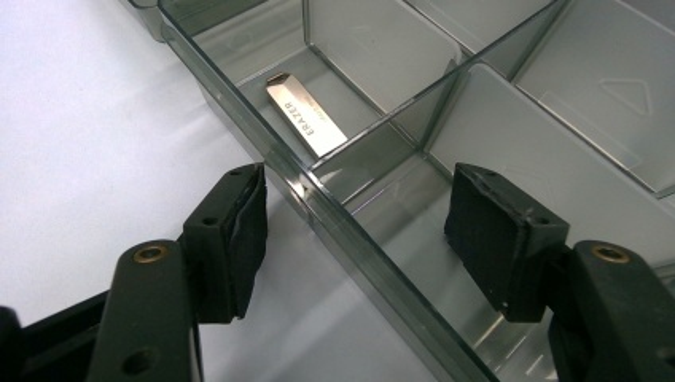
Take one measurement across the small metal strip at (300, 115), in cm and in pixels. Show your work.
Actual span ≈ 1.2 cm
Endpoints: (291, 123), (317, 101)
Span in the image = √((317 - 291)² + (123 - 101)²) = 34 px
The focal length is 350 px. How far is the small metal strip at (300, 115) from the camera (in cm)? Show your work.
Distance from the camera = focal length · actual span / span in the image = 350 · 1.2 / 34 = 12.4 cm
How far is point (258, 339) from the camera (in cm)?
9.3
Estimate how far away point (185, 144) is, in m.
0.119
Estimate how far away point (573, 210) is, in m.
0.081
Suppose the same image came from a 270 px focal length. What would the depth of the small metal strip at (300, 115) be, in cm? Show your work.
Distance from the camera = focal length · actual span / span in the image = 270 · 1.2 / 34 = 9.5 cm
